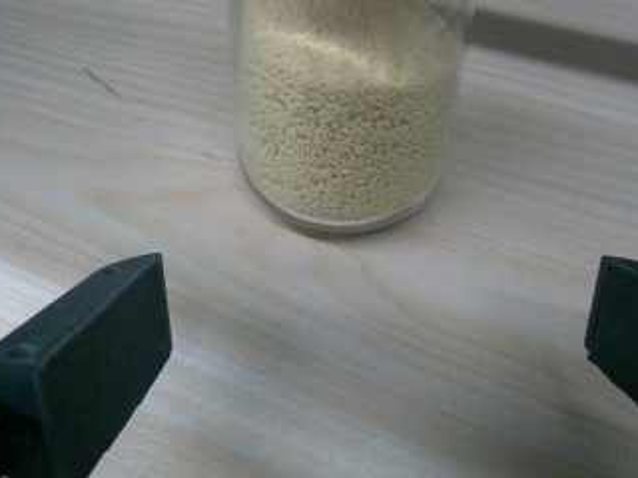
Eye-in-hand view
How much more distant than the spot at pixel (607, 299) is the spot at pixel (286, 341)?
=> About 6.2cm
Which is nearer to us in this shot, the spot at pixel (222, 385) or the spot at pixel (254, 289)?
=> The spot at pixel (222, 385)
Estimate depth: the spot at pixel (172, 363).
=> About 14.6cm
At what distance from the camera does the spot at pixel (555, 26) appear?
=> About 29.7cm
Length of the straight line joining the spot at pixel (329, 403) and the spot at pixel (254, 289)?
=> About 5.0cm
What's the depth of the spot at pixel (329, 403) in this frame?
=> About 13.9cm
